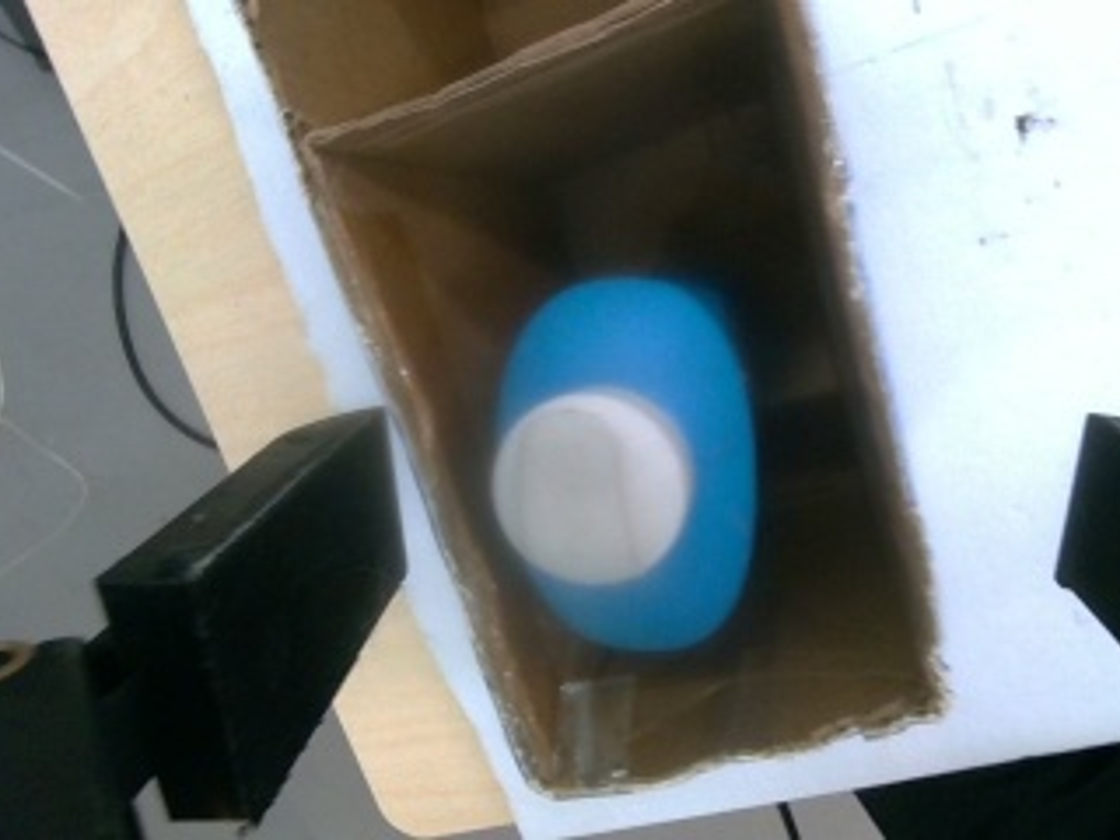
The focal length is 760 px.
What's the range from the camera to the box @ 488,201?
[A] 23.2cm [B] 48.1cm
[A] 23.2cm
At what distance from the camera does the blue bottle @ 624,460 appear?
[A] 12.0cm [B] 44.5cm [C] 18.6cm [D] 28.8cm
[A] 12.0cm
